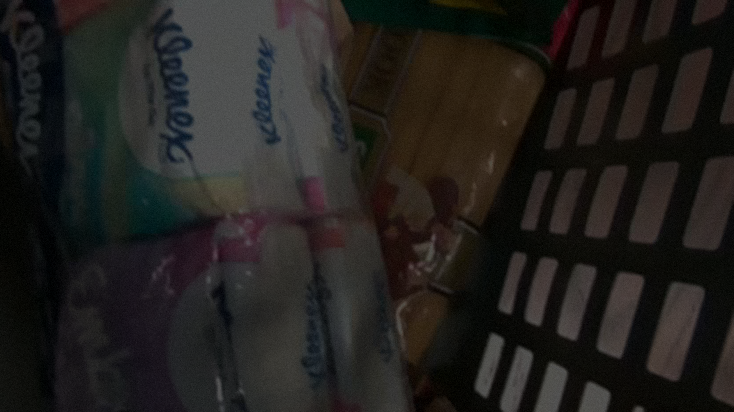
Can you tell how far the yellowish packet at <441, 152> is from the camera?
Approximately 24.1 centimetres.
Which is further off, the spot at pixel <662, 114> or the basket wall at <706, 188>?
The spot at pixel <662, 114>.
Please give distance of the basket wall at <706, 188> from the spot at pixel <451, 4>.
Approximately 11.8 centimetres.
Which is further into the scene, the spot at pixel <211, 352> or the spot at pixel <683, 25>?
The spot at pixel <683, 25>.
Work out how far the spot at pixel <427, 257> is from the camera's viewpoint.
Approximately 23.8 centimetres.
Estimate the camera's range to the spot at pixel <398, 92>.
Approximately 23.9 centimetres.
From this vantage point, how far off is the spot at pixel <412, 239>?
Approximately 23.7 centimetres.
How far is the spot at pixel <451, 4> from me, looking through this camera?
Approximately 23.0 centimetres.
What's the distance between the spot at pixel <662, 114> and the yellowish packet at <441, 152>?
Approximately 8.4 centimetres.
